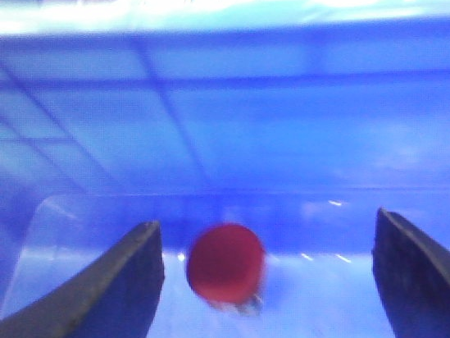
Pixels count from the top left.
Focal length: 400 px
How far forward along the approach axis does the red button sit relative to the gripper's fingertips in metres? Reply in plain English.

In the gripper's forward direction, the gap from the tips to the red button measures 0.058 meters.

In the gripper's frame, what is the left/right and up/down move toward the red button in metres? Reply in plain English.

In the wrist camera view, aligning the jaws with the red button takes a move of 0.019 meters to the left and 0.053 meters down.

